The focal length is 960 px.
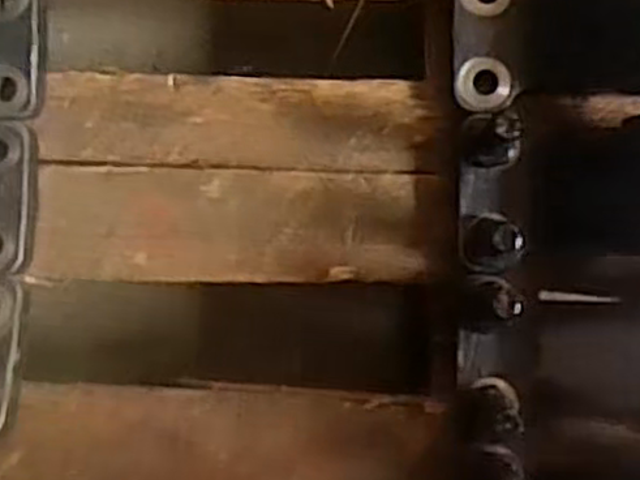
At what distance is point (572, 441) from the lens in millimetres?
498

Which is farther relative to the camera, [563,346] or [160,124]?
[160,124]

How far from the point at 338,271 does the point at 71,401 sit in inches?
6.20

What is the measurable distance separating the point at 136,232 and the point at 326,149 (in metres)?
0.116

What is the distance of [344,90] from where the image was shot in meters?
0.532

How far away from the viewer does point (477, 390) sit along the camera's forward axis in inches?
19.66

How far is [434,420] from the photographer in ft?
1.701

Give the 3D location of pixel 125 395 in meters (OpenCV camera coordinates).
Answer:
(-0.103, 0.081, 0.527)

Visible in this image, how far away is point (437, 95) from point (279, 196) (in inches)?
4.12

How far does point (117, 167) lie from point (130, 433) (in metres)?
0.146

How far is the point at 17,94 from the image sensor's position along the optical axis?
527mm

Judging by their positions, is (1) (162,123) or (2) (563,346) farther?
(1) (162,123)

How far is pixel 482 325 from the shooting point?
19.69 inches

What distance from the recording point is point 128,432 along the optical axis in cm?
52.6

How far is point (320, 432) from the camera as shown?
52.2 cm

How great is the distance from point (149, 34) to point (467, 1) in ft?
0.806

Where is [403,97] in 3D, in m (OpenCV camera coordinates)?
(0.047, -0.080, 0.528)

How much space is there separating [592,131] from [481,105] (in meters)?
0.064

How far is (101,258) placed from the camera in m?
0.538

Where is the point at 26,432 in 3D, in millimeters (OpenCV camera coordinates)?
(-155, 100, 531)
